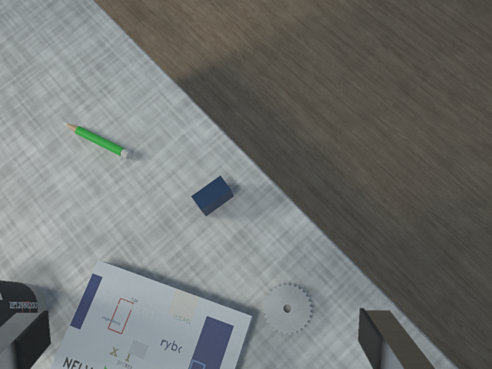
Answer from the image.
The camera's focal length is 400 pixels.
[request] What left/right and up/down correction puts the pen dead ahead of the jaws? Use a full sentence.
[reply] To center the pen on the tool axis, the gripper moves 0.138 m to the left and 0.035 m up.
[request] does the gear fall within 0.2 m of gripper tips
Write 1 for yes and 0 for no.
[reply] 0
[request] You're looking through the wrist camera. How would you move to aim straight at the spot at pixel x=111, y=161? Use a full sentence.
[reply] The gripper is lined up with the spot at pixel x=111, y=161 once it moves 0.128 m to the left and 0.014 m up.
